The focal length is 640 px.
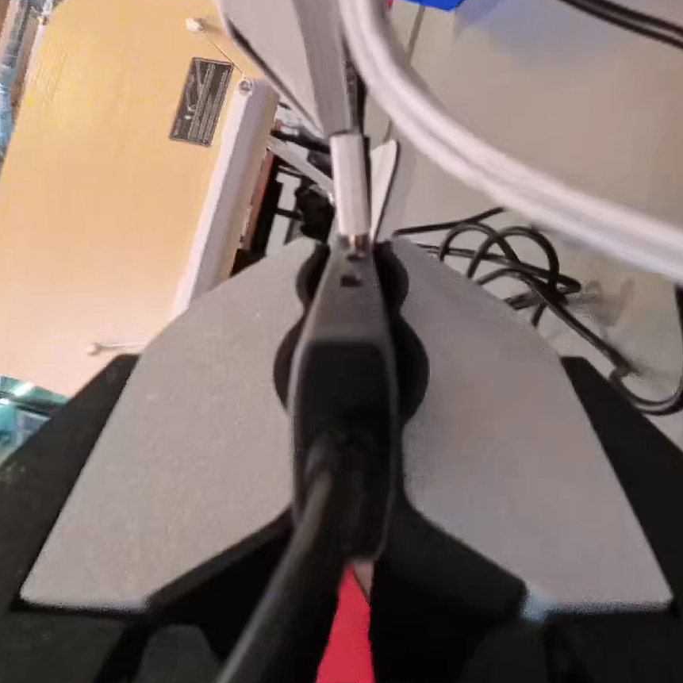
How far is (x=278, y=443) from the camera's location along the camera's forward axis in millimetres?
81

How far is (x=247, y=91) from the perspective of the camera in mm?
469

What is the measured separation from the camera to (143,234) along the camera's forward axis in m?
0.507

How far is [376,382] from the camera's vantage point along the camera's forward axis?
2.94 inches

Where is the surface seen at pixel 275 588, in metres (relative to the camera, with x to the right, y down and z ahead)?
(-0.006, 0.023, 0.061)

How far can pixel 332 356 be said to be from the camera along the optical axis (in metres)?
0.074

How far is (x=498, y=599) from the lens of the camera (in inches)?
2.61

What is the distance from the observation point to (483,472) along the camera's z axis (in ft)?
0.252

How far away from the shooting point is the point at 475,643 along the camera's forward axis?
75 mm

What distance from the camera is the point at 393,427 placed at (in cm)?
7.5
